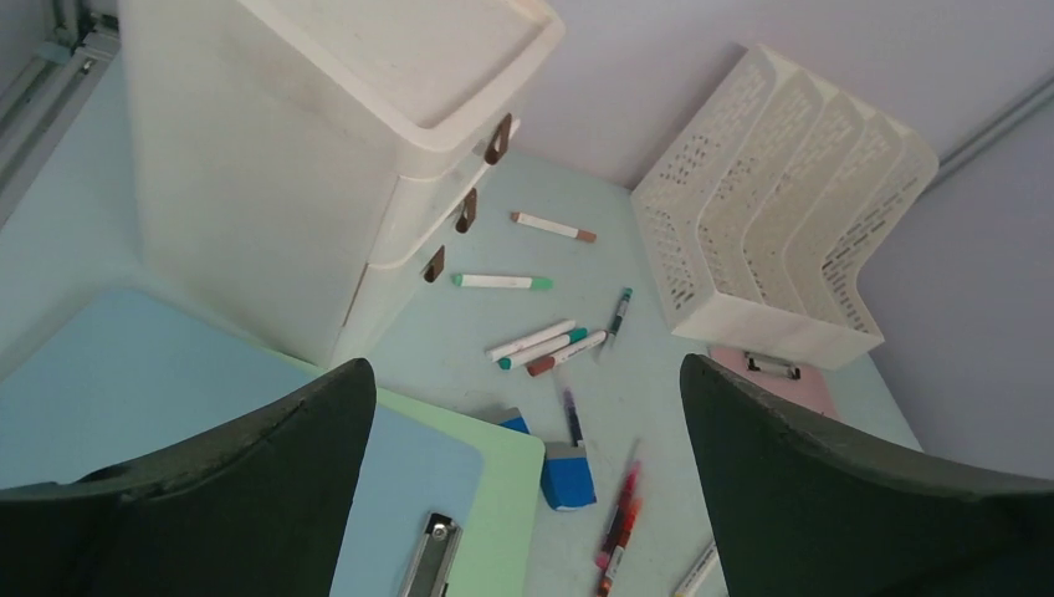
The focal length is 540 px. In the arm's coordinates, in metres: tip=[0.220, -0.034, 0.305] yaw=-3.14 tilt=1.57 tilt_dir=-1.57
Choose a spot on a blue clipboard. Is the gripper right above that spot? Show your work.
Blue clipboard: at (137, 378)
Spot straight below the gripper: (333, 581)
Gap right in the picture ≈ -0.159 m
Gap up in the picture ≈ 0.107 m
Picture right, in the arm's axes = (cos(yaw), sin(yaw)) = (cos(-3.14), sin(-3.14)) = (-1.000, -0.002)
Picture up, in the arm's axes = (-sin(yaw), cos(yaw)) = (0.002, -1.000)
Move = gap right × picture right + gap up × picture up = -0.159 × (-1.000, -0.002) + 0.107 × (0.002, -1.000) = (0.159, -0.107) m
Goal = tip + move = (0.220, -0.034) + (0.159, -0.107) = (0.379, -0.141) m
Length of the move = √(0.159² + (-0.107)²) = 0.192 m
Lined up (within 0.02 m)? 0.192 ≥ 0.02, so no
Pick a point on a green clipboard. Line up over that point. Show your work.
Green clipboard: at (489, 572)
Spot straight below the gripper: (333, 581)
Gap right in the picture ≈ 0.109 m
Gap up in the picture ≈ 0.015 m
Picture right, in the arm's axes = (cos(yaw), sin(yaw)) = (cos(-3.14), sin(-3.14)) = (-1.000, -0.002)
Picture up, in the arm's axes = (-sin(yaw), cos(yaw)) = (0.002, -1.000)
Move = gap right × picture right + gap up × picture up = 0.109 × (-1.000, -0.002) + 0.015 × (0.002, -1.000) = (-0.109, -0.015) m
Goal = tip + move = (0.220, -0.034) + (-0.109, -0.015) = (0.111, -0.049) m
Length of the move = √((-0.109)² + (-0.015)²) = 0.110 m
Lined up before moving (within 0.02 m)? 0.110 ≥ 0.02, so no
